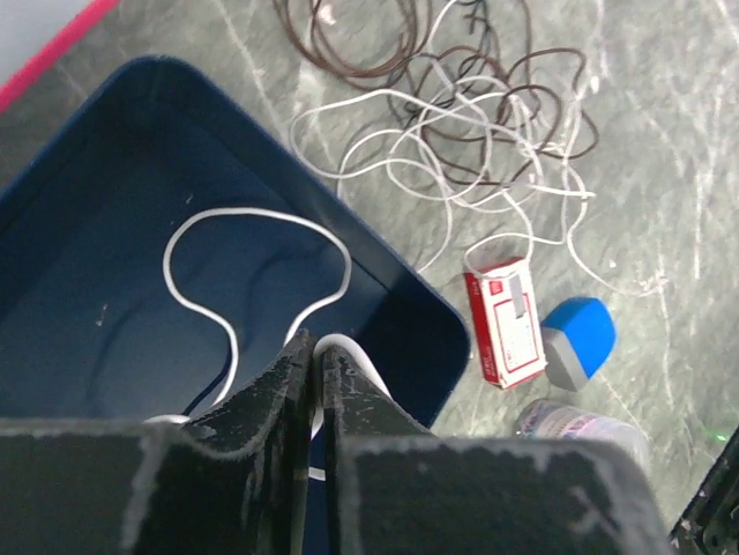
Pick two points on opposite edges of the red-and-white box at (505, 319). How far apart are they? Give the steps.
Actual span ≈ 7.2 cm
Endpoints: (495, 266), (518, 384)
Span in the image = √((518 - 495)² + (384 - 266)²) = 120 px
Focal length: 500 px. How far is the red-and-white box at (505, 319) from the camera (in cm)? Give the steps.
Distance = focal length · actual span / span in the image = 500 · 7.2 / 120 = 30.0 cm
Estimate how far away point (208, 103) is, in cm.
19.0
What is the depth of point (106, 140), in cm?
21.0
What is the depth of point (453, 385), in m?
0.22
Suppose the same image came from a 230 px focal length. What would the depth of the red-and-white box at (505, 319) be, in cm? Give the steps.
Distance = focal length · actual span / span in the image = 230 · 7.2 / 120 = 13.8 cm
